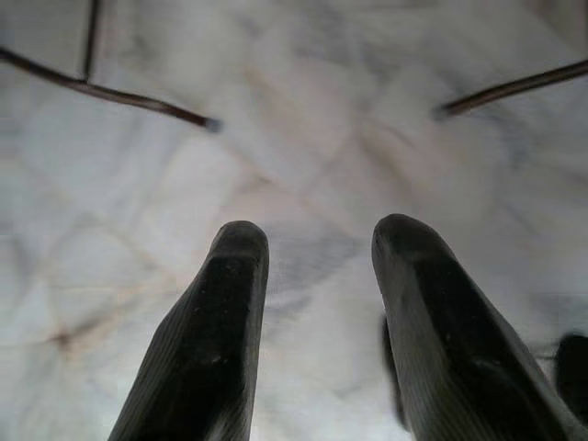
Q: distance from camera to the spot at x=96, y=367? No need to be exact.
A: Roughly 72 cm.
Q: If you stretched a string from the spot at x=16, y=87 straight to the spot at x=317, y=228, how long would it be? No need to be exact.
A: approx 74 cm
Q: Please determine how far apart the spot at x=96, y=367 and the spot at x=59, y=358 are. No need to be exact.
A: About 8 cm, straight-line.
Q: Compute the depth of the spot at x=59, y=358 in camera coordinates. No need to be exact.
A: 73 cm from the camera.
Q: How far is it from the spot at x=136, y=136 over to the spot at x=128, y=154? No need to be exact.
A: It comes to 4 cm.
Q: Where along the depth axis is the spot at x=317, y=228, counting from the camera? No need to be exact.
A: It's about 70 cm away.
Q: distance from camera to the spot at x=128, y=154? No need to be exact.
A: 80 cm.
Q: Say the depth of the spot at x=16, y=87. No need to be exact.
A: Somewhere near 85 cm.
